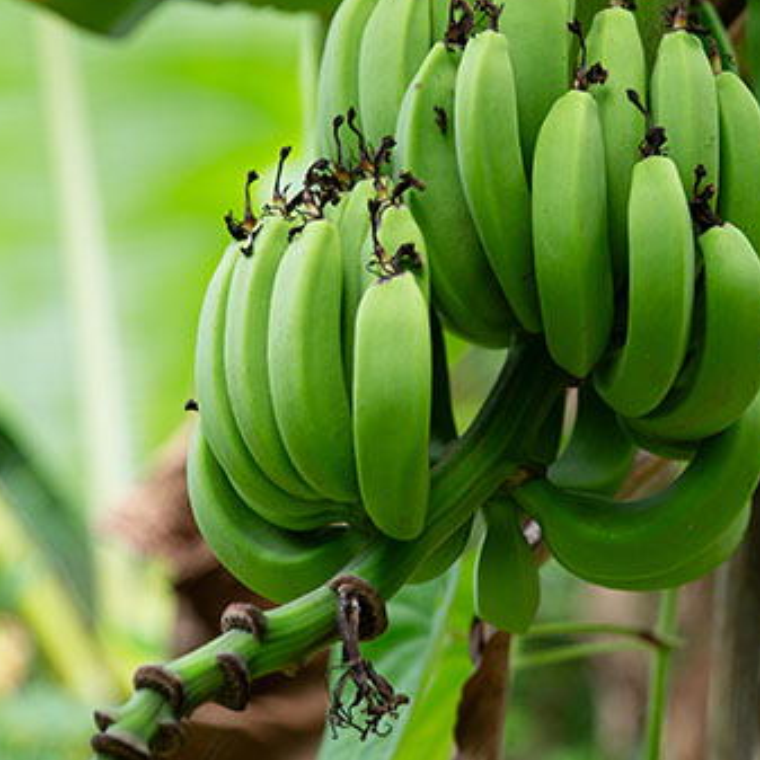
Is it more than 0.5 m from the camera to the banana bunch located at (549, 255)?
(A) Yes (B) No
A
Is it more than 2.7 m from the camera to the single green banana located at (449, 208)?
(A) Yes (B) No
B
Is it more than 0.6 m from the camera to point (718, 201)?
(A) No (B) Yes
B
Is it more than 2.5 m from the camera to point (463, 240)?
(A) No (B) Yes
A
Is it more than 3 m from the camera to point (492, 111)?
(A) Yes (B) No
B
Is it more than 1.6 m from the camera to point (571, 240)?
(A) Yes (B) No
B
